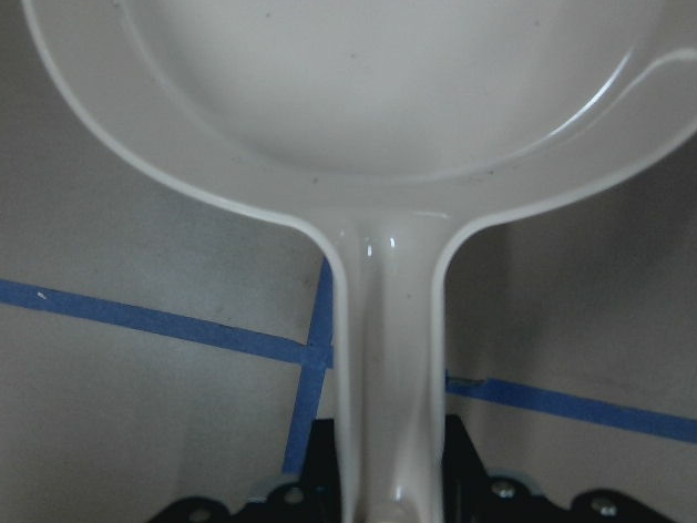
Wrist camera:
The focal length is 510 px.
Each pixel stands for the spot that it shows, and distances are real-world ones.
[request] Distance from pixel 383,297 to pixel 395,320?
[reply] roughly 7 millimetres
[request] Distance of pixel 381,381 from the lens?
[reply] roughly 141 millimetres
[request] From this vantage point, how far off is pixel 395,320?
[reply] roughly 143 millimetres
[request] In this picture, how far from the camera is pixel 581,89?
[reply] roughly 189 millimetres
